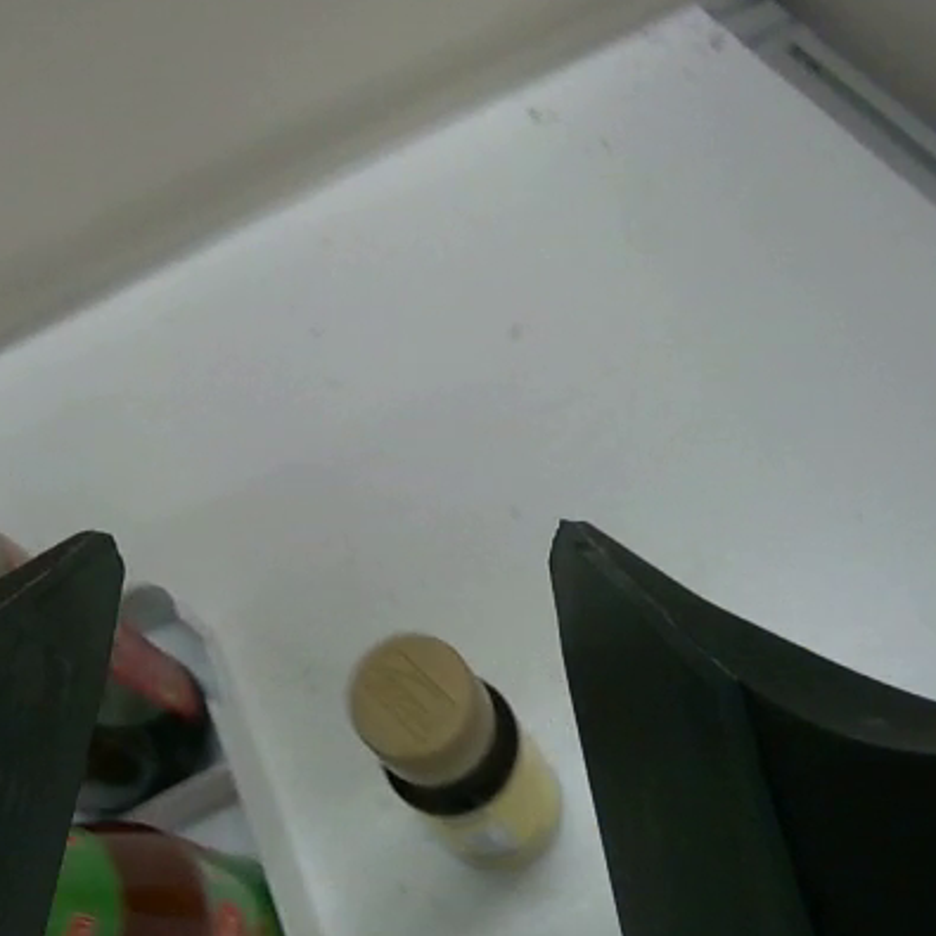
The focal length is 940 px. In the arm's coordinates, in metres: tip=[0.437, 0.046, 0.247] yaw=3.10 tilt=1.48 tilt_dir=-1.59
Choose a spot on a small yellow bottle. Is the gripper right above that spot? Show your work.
Small yellow bottle: at (463, 764)
Going straight down, the gripper lands at: (427, 684)
Offset right in the picture: about 0.004 m
Offset up in the picture: about -0.013 m
Picture right, in the arm's axes = (cos(yaw), sin(yaw)) = (cos(3.10), sin(3.10)) = (-0.999, 0.042)
Picture up, in the arm's axes = (-sin(yaw), cos(yaw)) = (-0.042, -0.999)
Move = offset right * picture right + offset up * picture up = 0.004 * (-0.999, 0.042) + (-0.013) * (-0.042, -0.999) = (-0.003, 0.013) m
New position = tip + move = (0.437, 0.046) + (-0.003, 0.013) = (0.434, 0.059) m
Distance to move = sqrt((-0.003)^2 + 0.013^2) = 0.013 m
Lined up (within 0.02 m)? 0.013 < 0.02, so yes
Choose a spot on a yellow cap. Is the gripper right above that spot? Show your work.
Yellow cap: at (420, 709)
Going straight down, the gripper lands at: (427, 684)
Offset right in the picture: about -0.002 m
Offset up in the picture: about -0.005 m
Picture right, in the arm's axes = (cos(yaw), sin(yaw)) = (cos(3.10), sin(3.10)) = (-0.999, 0.042)
Picture up, in the arm's axes = (-sin(yaw), cos(yaw)) = (-0.042, -0.999)
Move = offset right * picture right + offset up * picture up = -0.002 * (-0.999, 0.042) + (-0.005) * (-0.042, -0.999) = (0.002, 0.005) m
New position = tip + move = (0.437, 0.046) + (0.002, 0.005) = (0.439, 0.051) m
Distance to move = sqrt(0.002^2 + 0.005^2) = 0.005 m
Lined up (within 0.02 m)? 0.005 < 0.02, so yes
